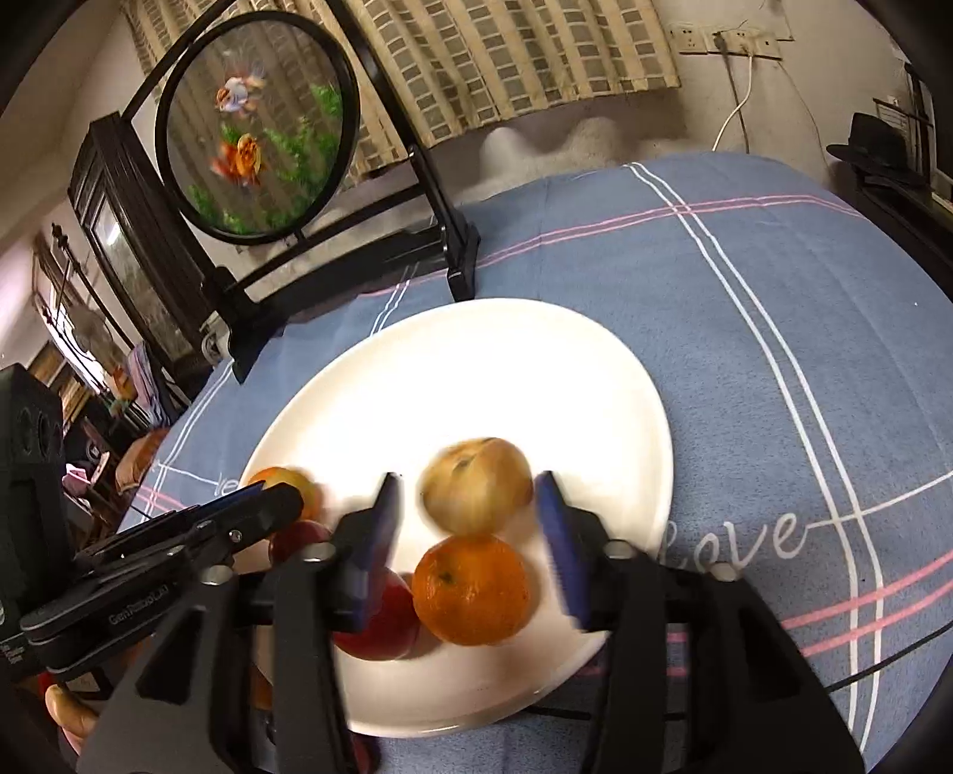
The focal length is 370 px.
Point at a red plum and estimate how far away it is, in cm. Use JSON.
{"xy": [381, 625], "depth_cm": 11.0}
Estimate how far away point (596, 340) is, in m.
0.178
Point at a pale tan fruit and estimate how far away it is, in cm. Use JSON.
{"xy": [476, 485], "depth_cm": 10.7}
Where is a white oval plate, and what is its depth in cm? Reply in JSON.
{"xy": [476, 370], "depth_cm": 23.1}
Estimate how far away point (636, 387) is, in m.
0.149
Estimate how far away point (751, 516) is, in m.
0.109
